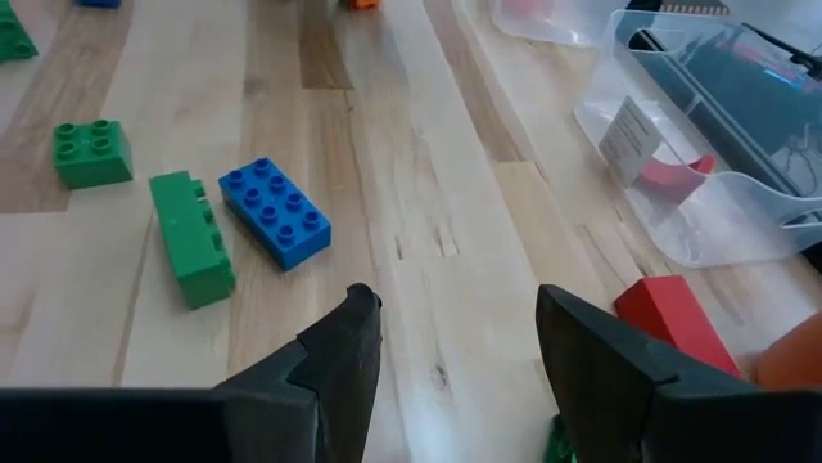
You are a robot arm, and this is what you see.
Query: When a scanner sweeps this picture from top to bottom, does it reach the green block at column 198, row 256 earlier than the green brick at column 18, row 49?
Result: no
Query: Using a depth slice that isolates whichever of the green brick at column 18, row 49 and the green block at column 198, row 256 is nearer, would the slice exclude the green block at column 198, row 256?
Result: no
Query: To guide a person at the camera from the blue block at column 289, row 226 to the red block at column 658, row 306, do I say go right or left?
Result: right
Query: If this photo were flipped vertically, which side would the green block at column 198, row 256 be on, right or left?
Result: left
